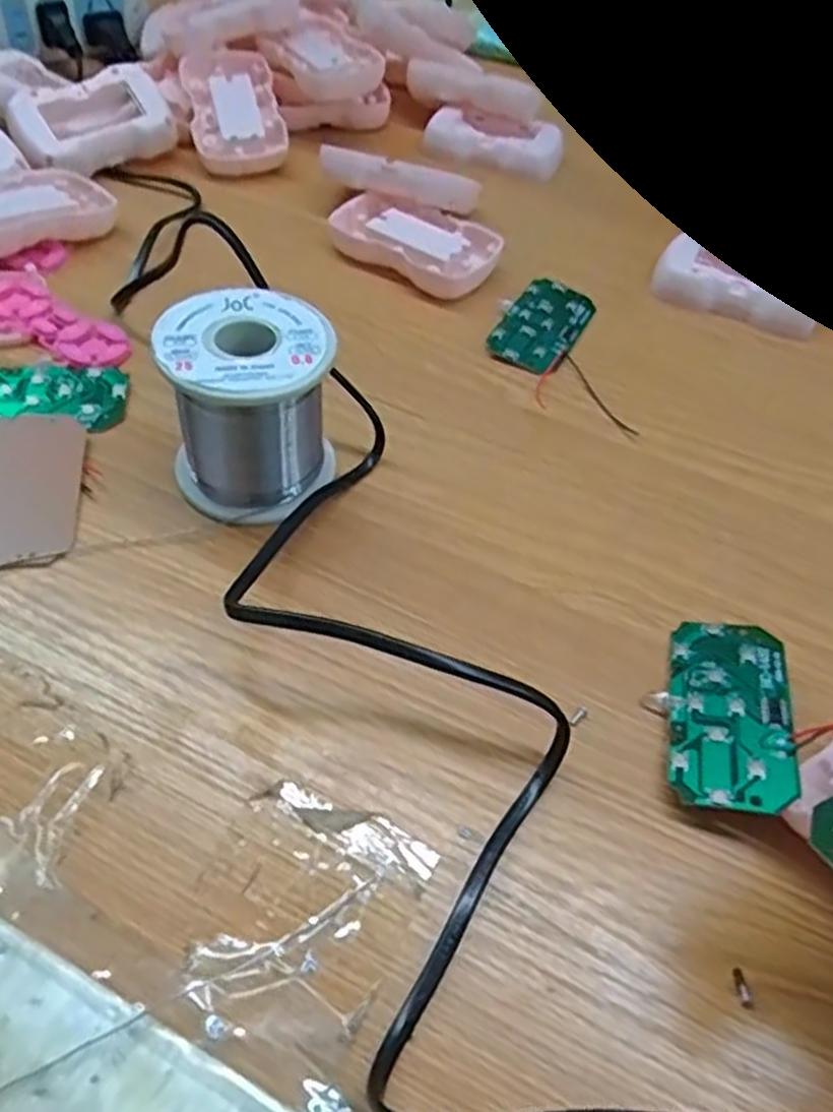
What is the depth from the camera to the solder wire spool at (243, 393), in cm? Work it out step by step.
Edges: (243, 287), (245, 525)
Physical size across the line of sight ≈ 9.0 cm
Size in pixels = √((245 − 243)² + (525 − 287)²) = 238 px
Focal length ≈ 810 px
Distance = focal length × physical size ÷ size in pixels = 810 × 9.0 ÷ 238 = 30.6 cm
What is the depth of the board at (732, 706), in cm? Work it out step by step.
Edges: (732, 624), (732, 812)
Physical size across the line of sight ≈ 6.1 cm
Size in pixels = 812 − 624 = 188 px
Distance = focal length × physical size ÷ size in pixels = 810 × 6.1 ÷ 188 = 26.3 cm
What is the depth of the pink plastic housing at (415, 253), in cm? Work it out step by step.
Edges: (328, 217), (492, 271)
Physical size across the line of sight ≈ 9.3 cm
Size in pixels = √((492 − 328)² + (271 − 217)²) = 173 px
Distance = focal length × physical size ÷ size in pixels = 810 × 9.3 ÷ 173 = 43.5 cm
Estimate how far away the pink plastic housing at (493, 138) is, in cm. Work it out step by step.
Edges: (427, 122), (562, 155)
Physical size across the line of sight ≈ 8.9 cm
Size in pixels = √((562 − 427)² + (155 − 122)²) = 139 px
Distance = focal length × physical size ÷ size in pixels = 810 × 8.9 ÷ 139 = 51.9 cm
